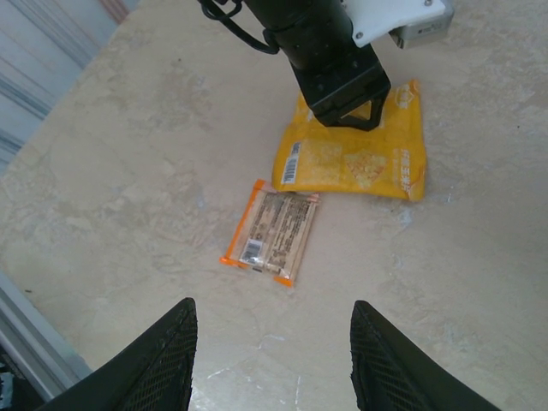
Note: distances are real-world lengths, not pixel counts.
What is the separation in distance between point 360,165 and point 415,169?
5.1 centimetres

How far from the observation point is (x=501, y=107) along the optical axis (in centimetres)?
33.3

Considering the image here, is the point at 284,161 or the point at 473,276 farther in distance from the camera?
the point at 284,161

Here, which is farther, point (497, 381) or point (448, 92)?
point (448, 92)

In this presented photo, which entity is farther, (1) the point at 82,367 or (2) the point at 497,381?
(1) the point at 82,367

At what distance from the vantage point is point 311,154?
1.144 ft

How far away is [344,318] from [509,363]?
0.129m

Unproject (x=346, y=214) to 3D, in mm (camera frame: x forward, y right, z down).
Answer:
(339, 75, 11)

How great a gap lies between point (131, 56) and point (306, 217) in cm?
39.6

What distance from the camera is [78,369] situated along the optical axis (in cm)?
36.7

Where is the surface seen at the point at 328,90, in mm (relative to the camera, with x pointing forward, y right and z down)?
(274, 46, -92)

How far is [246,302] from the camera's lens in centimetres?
33.7

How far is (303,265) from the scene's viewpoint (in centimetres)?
33.4

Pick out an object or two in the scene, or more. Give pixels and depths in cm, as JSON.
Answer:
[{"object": "small orange-edged packet", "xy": [272, 233], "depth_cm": 33.9}]

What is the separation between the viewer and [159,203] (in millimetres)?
409

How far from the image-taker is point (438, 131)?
1.122 ft

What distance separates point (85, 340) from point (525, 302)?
43.3 centimetres

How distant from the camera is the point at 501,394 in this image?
0.257m
